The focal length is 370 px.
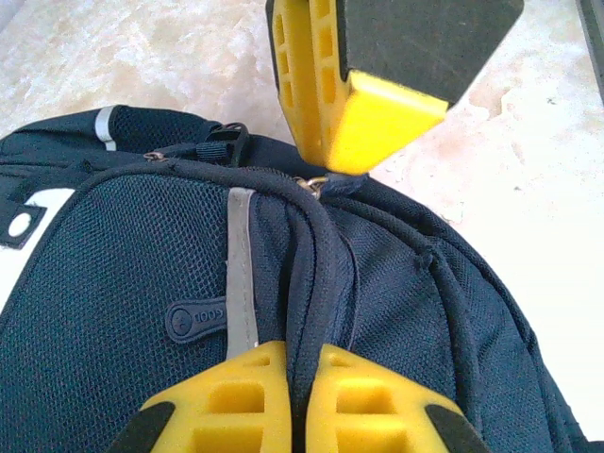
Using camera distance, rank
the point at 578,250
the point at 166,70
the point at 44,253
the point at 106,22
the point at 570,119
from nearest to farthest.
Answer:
the point at 44,253 → the point at 578,250 → the point at 570,119 → the point at 166,70 → the point at 106,22

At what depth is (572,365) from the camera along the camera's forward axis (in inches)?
7.57

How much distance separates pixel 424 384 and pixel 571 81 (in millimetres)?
290

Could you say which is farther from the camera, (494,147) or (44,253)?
(494,147)

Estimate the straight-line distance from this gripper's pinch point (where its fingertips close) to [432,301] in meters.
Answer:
0.04

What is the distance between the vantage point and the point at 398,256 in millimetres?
116

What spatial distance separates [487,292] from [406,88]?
7.1 cm

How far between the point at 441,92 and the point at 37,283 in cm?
16.8

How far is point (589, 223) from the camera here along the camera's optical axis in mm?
224

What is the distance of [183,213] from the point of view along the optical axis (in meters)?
0.13

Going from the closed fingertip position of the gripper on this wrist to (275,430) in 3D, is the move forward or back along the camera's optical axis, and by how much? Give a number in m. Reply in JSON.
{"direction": "back", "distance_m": 0.037}

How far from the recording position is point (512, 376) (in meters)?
0.11

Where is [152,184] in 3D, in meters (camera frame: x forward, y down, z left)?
(0.143, -0.017, 0.055)

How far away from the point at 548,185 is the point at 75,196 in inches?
10.78

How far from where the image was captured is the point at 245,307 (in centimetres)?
10.8

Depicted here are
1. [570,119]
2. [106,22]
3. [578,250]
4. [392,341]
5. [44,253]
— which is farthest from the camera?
[106,22]

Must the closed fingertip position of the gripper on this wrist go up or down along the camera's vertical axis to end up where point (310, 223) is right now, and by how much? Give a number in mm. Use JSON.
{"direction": "up", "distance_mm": 36}

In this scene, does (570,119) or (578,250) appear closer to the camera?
(578,250)

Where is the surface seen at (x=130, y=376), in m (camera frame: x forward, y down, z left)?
(0.123, 0.049, 0.055)

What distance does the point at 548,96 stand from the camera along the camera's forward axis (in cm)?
27.3

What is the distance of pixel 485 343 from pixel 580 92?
25.7 centimetres

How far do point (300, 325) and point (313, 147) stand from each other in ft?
0.28

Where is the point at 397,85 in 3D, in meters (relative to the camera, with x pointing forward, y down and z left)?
(0.102, -0.040, -0.028)

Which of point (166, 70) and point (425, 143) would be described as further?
point (166, 70)

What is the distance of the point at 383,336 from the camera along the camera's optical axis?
0.10 m

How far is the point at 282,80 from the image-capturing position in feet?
0.50

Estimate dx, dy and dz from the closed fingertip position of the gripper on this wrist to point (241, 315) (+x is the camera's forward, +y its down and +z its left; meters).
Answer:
(0.014, -0.009, 0.017)
